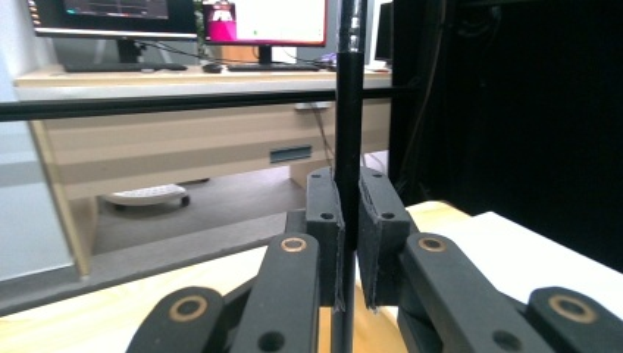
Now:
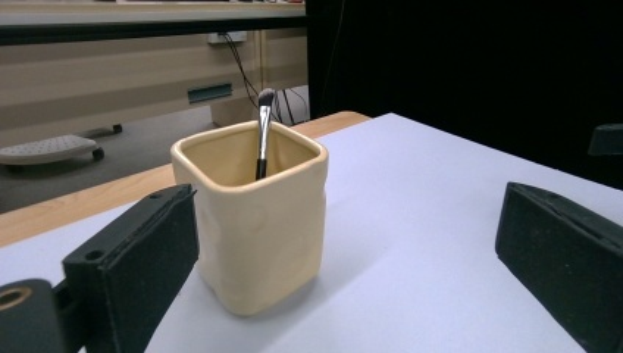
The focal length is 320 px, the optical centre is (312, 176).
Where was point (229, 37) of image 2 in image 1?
[315, 104]
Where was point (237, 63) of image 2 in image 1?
[319, 128]
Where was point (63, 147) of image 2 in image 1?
[159, 193]
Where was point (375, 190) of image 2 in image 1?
hidden
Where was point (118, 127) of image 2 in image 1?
[206, 176]
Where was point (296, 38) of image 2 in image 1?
[378, 105]
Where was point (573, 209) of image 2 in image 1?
on the gripper
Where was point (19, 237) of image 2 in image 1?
[79, 332]
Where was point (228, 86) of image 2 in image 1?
[308, 148]
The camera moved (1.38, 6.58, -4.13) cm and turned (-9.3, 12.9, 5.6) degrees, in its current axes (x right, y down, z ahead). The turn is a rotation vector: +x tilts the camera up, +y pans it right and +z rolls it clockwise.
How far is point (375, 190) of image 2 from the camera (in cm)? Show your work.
Same point in image 1: hidden, so can't triangulate
Estimated depth ≈ 36.7 cm
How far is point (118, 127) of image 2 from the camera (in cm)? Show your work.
Same point in image 1: (206, 176)
Lens distortion: small
With the camera's turn undone = (206, 176) rotated by (9.3, -12.9, -5.6) degrees = (114, 136)
Disparity in y = 136 - 127 = 9 px, too small to triangulate
Estimated depth ≈ 197.6 cm
